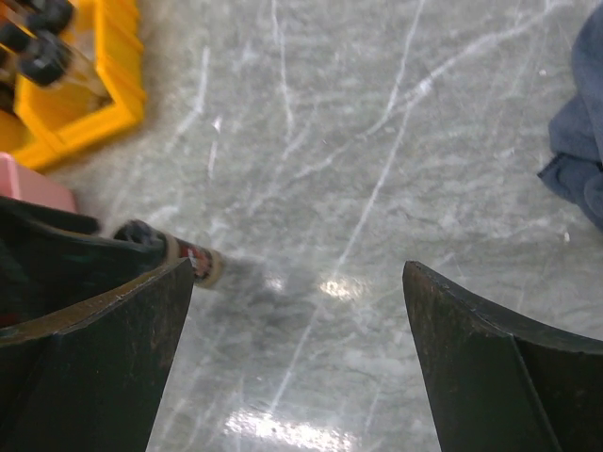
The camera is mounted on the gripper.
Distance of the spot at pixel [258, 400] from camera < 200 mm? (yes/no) no
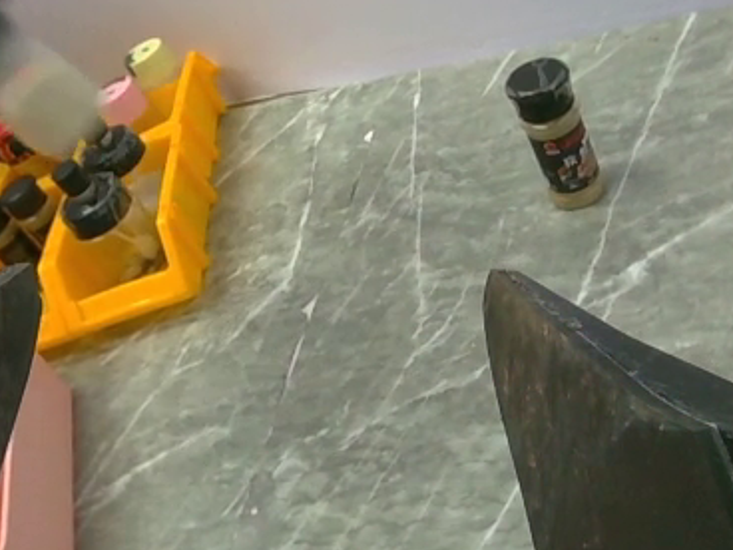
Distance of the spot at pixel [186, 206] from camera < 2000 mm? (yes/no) yes
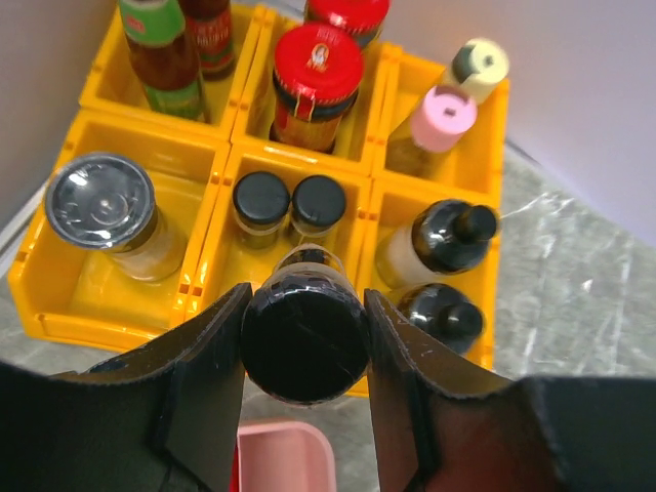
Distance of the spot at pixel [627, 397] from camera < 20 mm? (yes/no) no
